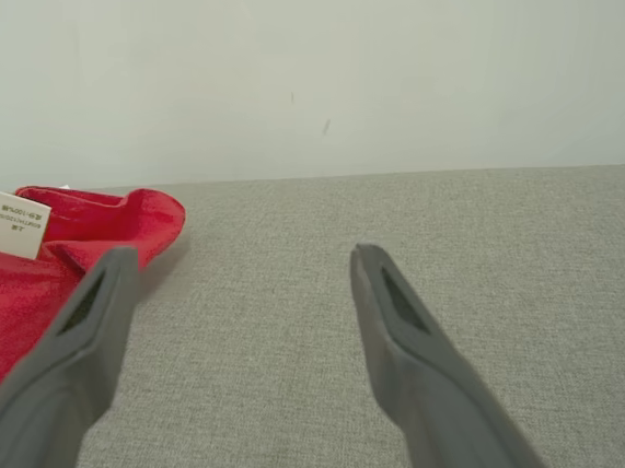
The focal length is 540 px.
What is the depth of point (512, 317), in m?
0.252
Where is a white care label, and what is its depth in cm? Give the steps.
Position in the image: (20, 218)
Edge pixels: (9, 252), (23, 198)
Apparent size = sqrt((23 - 9)^2 + (252 - 198)^2) = 56 px
True size ≈ 2.9 cm
Depth = focal length * true size / apparent size = 540 * 2.9 / 56 = 28.0 cm
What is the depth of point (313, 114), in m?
0.565
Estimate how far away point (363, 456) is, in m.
0.203
